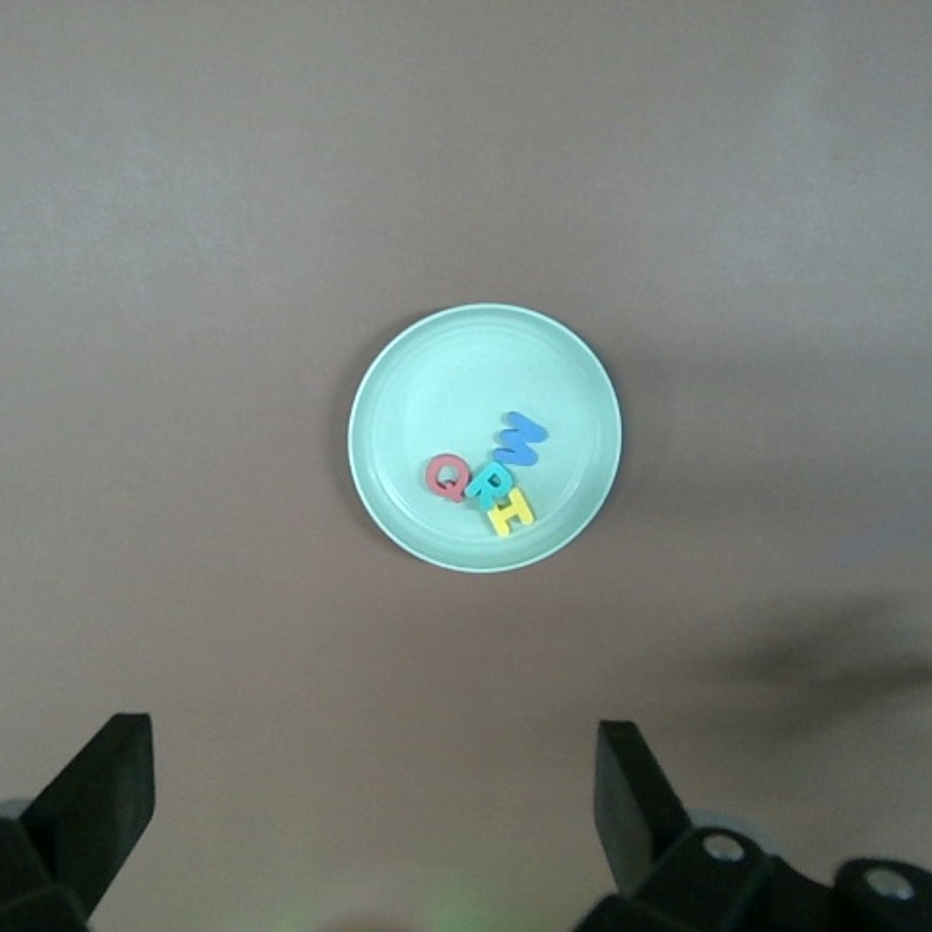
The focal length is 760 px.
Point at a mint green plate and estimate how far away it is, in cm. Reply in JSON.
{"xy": [470, 364], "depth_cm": 55.6}
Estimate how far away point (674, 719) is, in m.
0.642
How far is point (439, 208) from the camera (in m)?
0.532
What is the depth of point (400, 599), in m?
0.603
